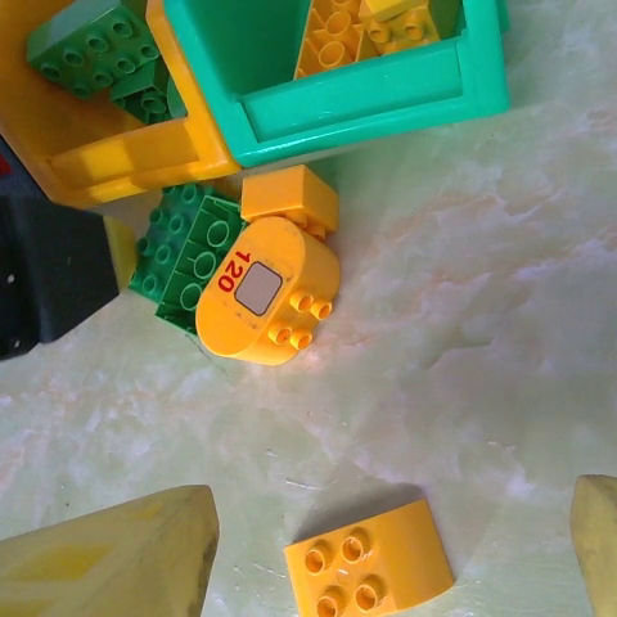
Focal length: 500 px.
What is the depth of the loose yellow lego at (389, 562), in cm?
18.9
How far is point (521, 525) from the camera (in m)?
0.177
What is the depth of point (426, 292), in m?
0.210
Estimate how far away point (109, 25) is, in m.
0.238
